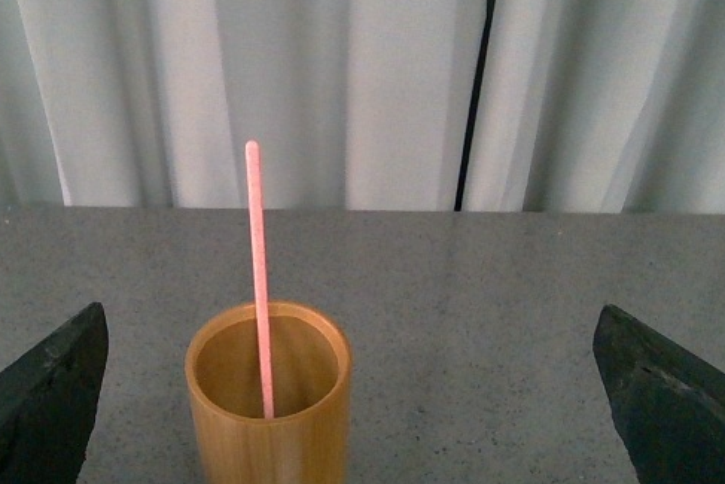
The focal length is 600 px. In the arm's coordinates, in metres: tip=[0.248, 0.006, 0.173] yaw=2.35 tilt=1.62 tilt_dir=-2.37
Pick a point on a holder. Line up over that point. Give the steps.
Holder: at (268, 441)
Going straight down, the gripper lands: below the image
Offset right in the image ≈ -0.021 m
Offset up in the image ≈ 0.101 m
Image right, in the arm's axes = (cos(yaw), sin(yaw)) = (cos(2.35), sin(2.35)) = (-0.703, 0.711)
Image up, in the arm's axes = (-sin(yaw), cos(yaw)) = (-0.711, -0.703)
Move = offset right × image right + offset up × image up = -0.021 × (-0.703, 0.711) + 0.101 × (-0.711, -0.703) = (-0.057, -0.086) m
Goal = tip + move = (0.248, 0.006) + (-0.057, -0.086) = (0.191, -0.080) m
Length of the move = √((-0.057)² + (-0.086)²) = 0.103 m
Lined up to begin with (within 0.02 m)? 0.103 ≥ 0.02, so no
